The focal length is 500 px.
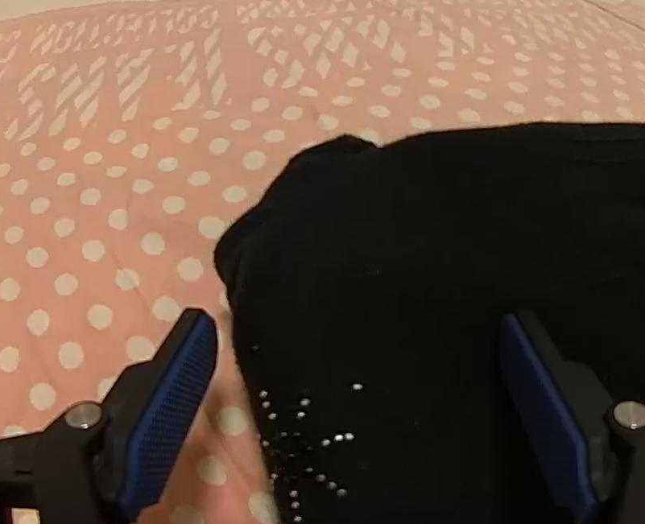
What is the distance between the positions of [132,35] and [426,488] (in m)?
0.301

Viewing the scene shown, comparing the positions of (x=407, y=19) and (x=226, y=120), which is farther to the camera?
(x=407, y=19)

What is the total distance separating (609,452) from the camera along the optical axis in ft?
0.224

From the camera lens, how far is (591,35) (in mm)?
274

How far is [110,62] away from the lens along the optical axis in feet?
0.852

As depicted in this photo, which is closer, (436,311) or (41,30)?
(436,311)

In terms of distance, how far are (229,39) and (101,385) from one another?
0.215m

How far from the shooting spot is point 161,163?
0.679 feet

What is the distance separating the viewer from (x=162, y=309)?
0.546ft

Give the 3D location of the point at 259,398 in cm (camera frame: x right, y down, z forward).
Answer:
(-1.7, 3.6, 12.6)

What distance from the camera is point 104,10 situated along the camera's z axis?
0.299m

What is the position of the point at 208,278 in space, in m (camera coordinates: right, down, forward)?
(-0.040, 0.006, 0.173)

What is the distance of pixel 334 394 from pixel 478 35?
0.238m

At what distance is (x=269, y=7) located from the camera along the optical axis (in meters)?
0.300

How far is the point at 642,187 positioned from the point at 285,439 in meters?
0.139

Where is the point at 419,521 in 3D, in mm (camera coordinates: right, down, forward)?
(21, 61, 102)

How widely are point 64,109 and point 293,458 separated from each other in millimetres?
216

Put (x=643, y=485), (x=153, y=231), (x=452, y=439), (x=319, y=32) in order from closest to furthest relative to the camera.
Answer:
1. (x=643, y=485)
2. (x=452, y=439)
3. (x=153, y=231)
4. (x=319, y=32)

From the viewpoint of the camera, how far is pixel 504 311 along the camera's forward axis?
125 millimetres

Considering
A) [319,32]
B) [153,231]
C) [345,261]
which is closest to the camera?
[345,261]

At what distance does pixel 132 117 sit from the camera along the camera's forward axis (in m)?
0.229

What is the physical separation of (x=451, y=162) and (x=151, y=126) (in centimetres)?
15.0

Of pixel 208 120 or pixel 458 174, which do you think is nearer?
pixel 458 174
